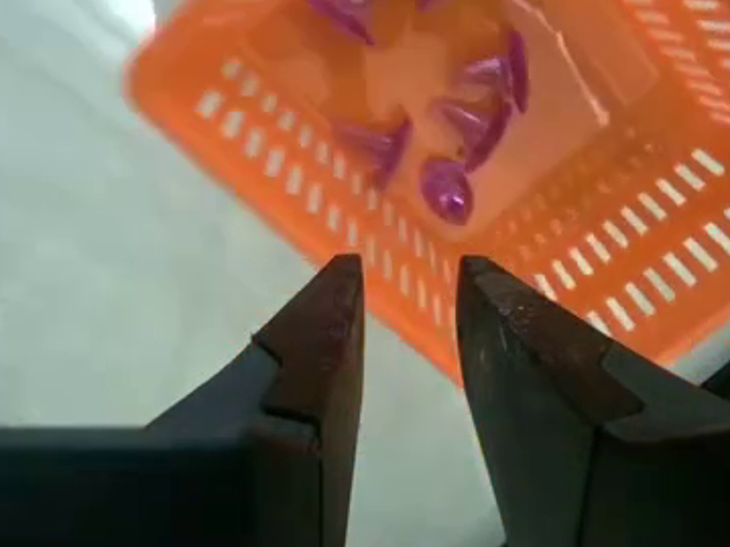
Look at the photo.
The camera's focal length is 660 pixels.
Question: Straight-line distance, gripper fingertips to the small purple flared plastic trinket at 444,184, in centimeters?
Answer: ~10.5 cm

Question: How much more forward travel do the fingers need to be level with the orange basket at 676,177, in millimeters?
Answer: ~101 mm

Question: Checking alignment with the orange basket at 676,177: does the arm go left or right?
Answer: Right

